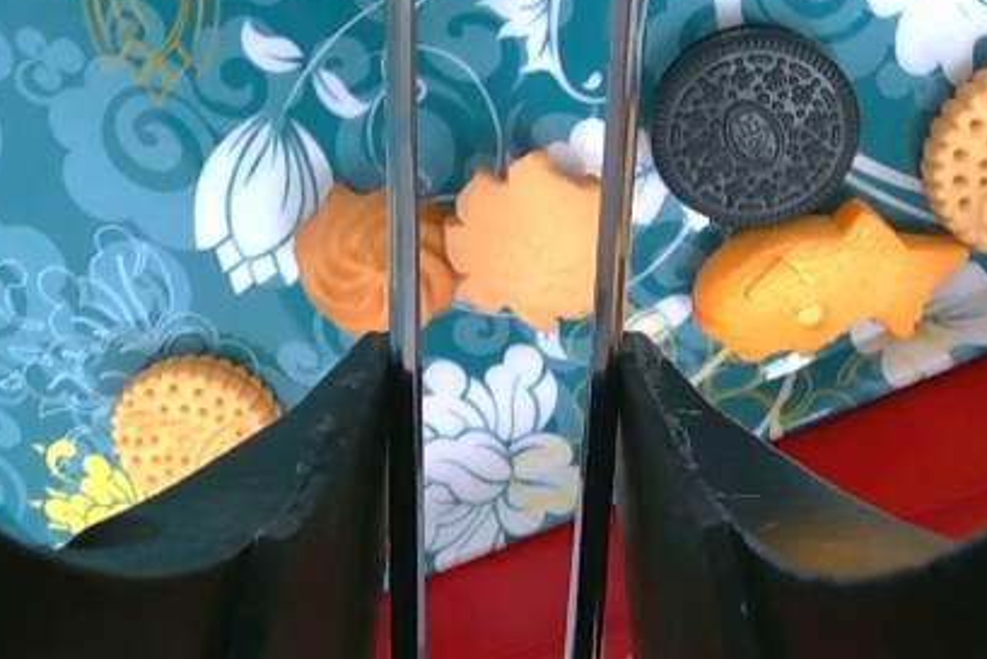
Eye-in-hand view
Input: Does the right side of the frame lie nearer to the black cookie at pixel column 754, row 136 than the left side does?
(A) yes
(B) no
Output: A
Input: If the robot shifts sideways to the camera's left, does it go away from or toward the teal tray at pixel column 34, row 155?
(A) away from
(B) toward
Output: B
